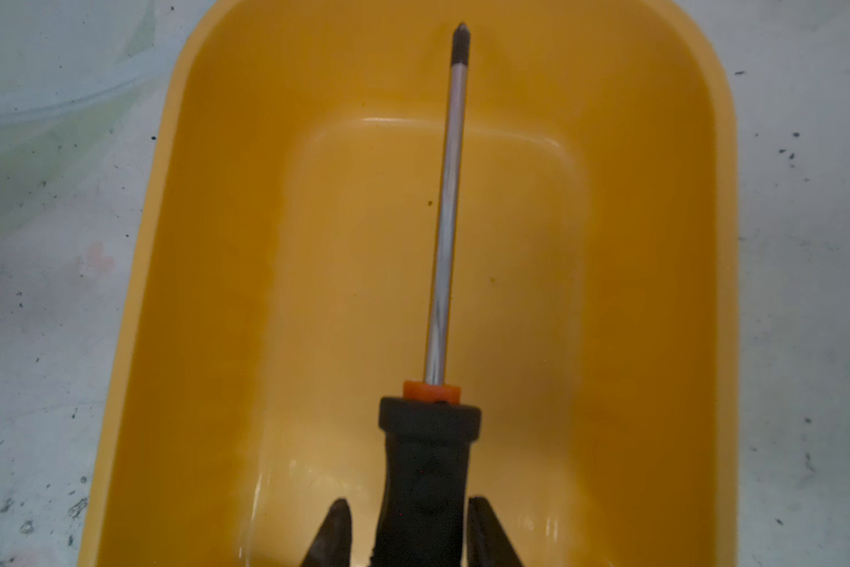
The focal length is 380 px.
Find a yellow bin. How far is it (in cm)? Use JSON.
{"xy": [275, 317], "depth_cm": 16.3}
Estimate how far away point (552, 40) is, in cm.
12.5
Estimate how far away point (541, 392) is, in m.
0.157
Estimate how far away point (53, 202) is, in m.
0.191
